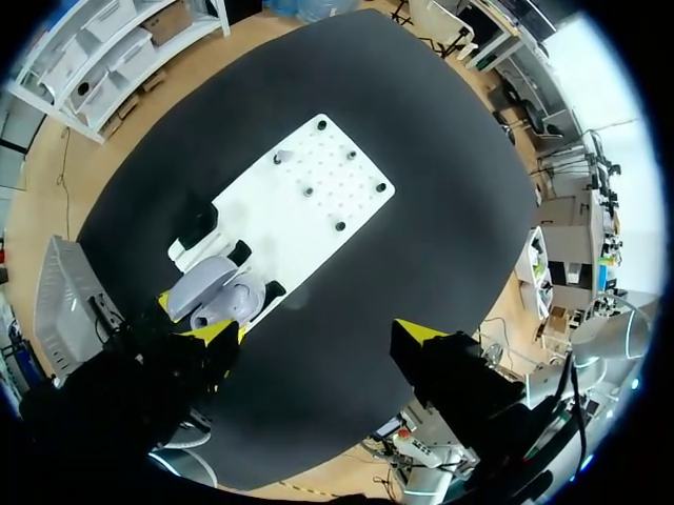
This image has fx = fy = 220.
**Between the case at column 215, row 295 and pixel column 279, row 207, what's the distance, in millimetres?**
186 mm

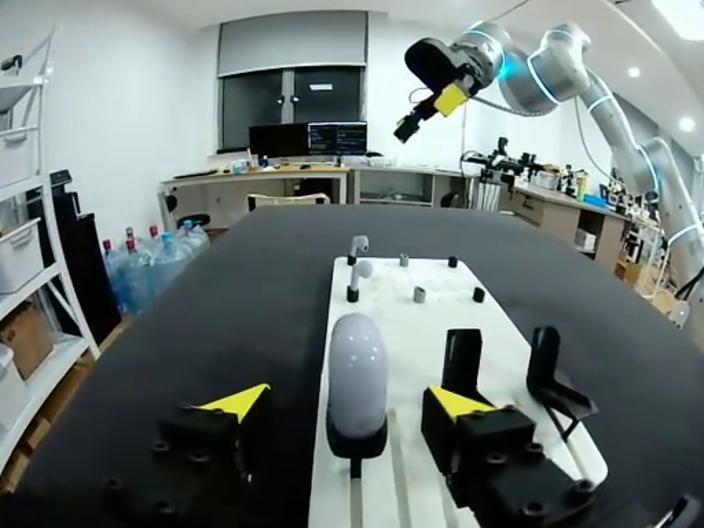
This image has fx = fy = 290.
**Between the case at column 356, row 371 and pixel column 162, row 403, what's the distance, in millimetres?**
138 mm

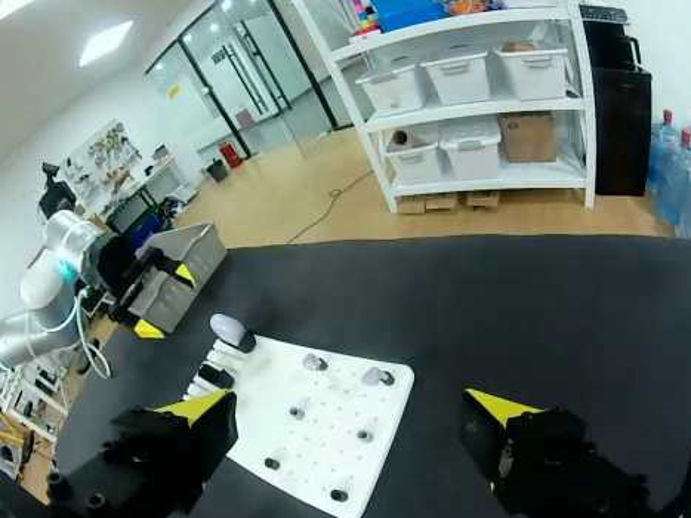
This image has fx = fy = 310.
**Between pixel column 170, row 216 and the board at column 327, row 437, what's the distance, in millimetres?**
4550 mm

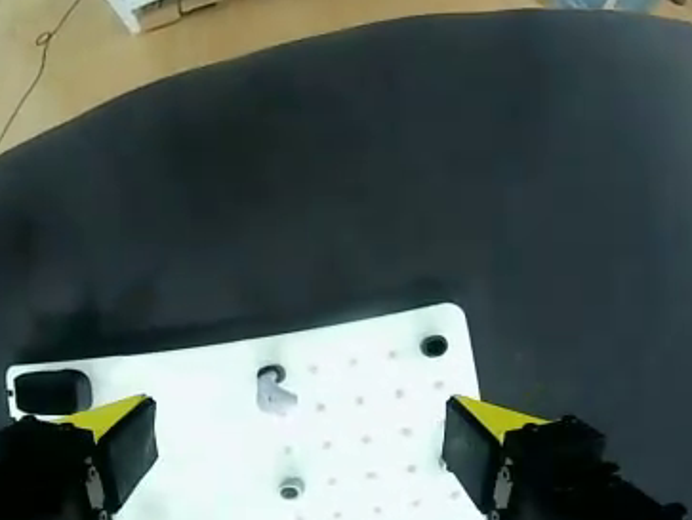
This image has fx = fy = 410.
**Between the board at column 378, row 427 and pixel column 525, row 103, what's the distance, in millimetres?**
211 mm

